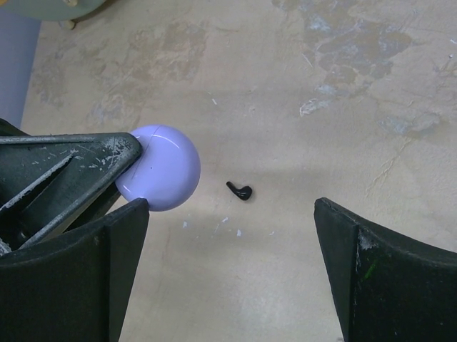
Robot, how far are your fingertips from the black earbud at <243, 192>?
The distance separating the black earbud at <243, 192> from the fingertips is 0.148 metres.

